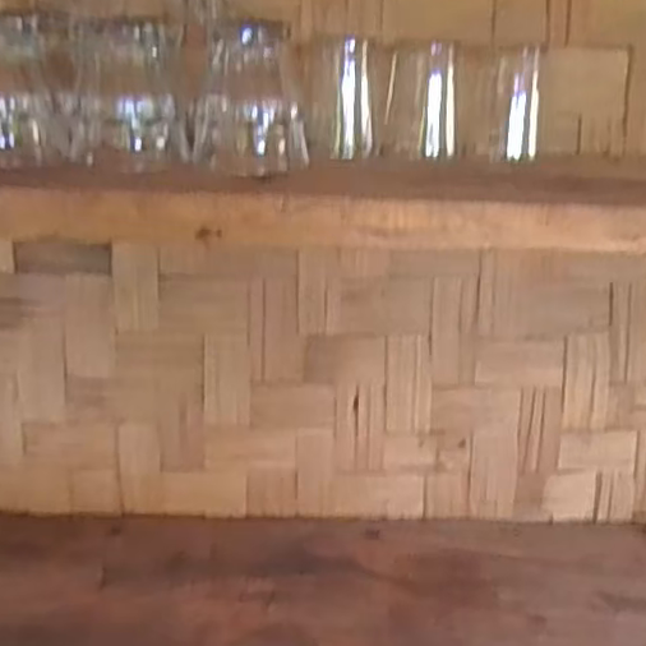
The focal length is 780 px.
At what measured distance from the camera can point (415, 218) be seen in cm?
44.2

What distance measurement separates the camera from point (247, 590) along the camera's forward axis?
0.572 m

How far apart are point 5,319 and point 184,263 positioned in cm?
15.6

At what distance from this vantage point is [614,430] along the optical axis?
646 millimetres

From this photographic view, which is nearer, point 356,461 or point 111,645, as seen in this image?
point 111,645

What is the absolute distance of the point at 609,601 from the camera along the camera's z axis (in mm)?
556

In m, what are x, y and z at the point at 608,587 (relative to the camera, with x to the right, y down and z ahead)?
(0.217, 0.202, 0.572)

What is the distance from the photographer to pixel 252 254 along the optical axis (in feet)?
2.102

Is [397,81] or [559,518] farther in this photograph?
[559,518]

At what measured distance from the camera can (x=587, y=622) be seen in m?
0.537

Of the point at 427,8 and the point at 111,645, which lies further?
the point at 427,8

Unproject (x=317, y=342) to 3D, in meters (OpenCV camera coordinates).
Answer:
(-0.004, 0.017, 0.650)

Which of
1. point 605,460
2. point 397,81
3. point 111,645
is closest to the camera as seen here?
point 111,645

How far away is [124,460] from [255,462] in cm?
11.2

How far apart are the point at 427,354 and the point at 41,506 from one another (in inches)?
14.14

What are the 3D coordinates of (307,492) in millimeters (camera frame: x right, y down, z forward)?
(-13, 147, 665)

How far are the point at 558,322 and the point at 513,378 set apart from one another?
0.194 feet

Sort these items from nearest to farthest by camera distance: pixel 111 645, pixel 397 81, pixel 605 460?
pixel 111 645 → pixel 397 81 → pixel 605 460

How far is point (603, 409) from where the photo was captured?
2.105 ft

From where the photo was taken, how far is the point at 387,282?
2.106 ft

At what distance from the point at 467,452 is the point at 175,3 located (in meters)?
0.417

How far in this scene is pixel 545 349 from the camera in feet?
2.099

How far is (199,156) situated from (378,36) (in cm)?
19.2
